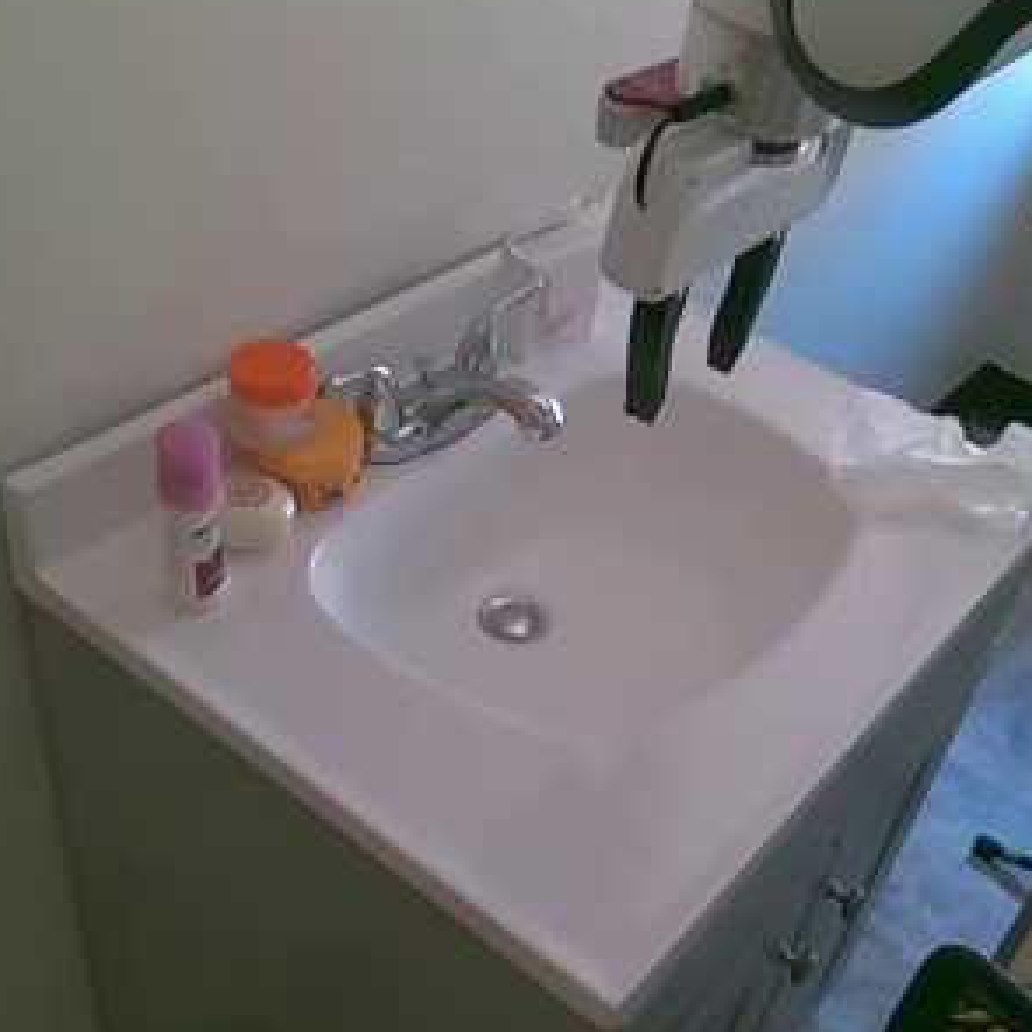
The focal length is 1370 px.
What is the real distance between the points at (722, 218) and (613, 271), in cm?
6.8
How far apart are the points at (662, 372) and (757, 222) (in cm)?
9.6
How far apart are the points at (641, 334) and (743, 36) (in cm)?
16.4
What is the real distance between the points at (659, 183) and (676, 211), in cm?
1.6
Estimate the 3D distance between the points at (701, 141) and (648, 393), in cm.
15.4
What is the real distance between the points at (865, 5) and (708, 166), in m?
0.145
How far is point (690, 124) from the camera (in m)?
0.672
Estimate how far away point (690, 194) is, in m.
0.671
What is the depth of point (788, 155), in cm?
71.1
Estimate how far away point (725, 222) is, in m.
0.720
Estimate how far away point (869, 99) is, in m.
0.561
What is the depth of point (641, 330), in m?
0.759
